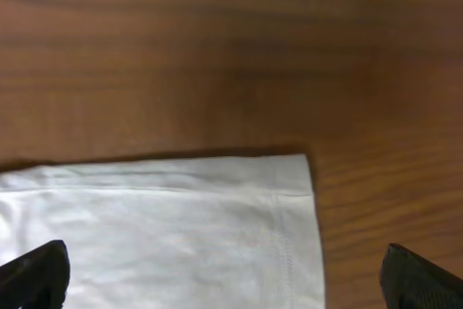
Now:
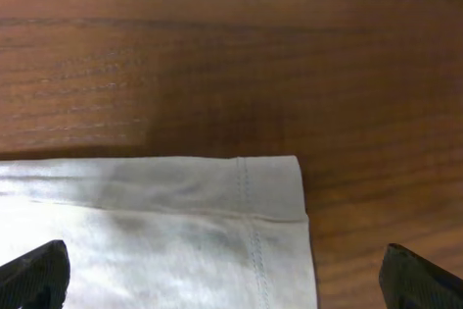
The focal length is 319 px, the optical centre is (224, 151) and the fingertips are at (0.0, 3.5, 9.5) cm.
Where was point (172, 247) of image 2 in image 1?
[223, 218]
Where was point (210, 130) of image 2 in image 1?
[245, 137]
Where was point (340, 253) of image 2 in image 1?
[336, 219]
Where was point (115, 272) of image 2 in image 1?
[183, 237]
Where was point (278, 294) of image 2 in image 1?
[296, 249]
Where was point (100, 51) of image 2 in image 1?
[170, 90]
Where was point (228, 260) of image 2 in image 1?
[261, 226]
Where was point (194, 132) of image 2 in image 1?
[234, 140]
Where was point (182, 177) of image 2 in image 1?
[227, 170]
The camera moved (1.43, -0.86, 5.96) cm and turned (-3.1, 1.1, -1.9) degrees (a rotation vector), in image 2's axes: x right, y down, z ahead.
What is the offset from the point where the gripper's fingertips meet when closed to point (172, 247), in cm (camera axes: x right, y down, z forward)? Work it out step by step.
In image 1: (223, 218)
Lens distortion: small
Corrected for the turn = (223, 218) rotated by (3.1, -1.1, 1.9) degrees = (215, 200)
Disparity in y = 200 − 247 = -47 px
Pixels from centre = 200 − 151 = 49 px
Depth = (focal length × move down − pixels from centre × move ahead) ÷ disparity = (319 × (-0.86) − 49 × 5.96) ÷ (-47) = (-274.34 − 292.04) ÷ (-47) = -566.38 ÷ (-47) = 12.1 cm
Right of the camera = (x − centre x) × depth ÷ focal length = (172 − 224) × 12.1 ÷ 319 = -2.0 cm
Down from the camera = (y − centre y) × depth ÷ focal length = (247 − 151) × 12.1 ÷ 319 = 3.6 cm
From the fingertips = (right, down, depth) − fingertips = (-2.0, 3.6, 12.1) − (0.0, 3.5, 9.5) = (-2.0, 0.1, 2.6) cm
If I closed now, would that point be between the fingertips? no
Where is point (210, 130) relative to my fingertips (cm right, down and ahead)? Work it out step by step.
In image 1: (245, 137)
Lens distortion: small
Corrected for the turn = (245, 137) rotated by (3.1, -1.1, 1.9) degrees = (240, 120)
Disparity in x = 240 − 210 = 30 px
Pixels from centre = 240 − 224 = 16 px
Depth = (focal length × move right − pixels from centre × move ahead) ÷ disparity = (319 × 1.43 − 16 × 5.96) ÷ 30 = (456.17 − 95.36) ÷ 30 = 360.81 ÷ 30 = 12.0 cm
Right of the camera = (x − centre x) × depth ÷ focal length = (210 − 224) × 12.0 ÷ 319 = -0.5 cm
Down from the camera = (y − centre y) × depth ÷ focal length = (130 − 151) × 12.0 ÷ 319 = -0.8 cm
From the fingertips = (right, down, depth) − fingertips = (-0.5, -0.8, 12.0) − (0.0, 3.5, 9.5) = (-0.5, -4.3, 2.5) cm
If I closed now, would that point be between the fingertips? no
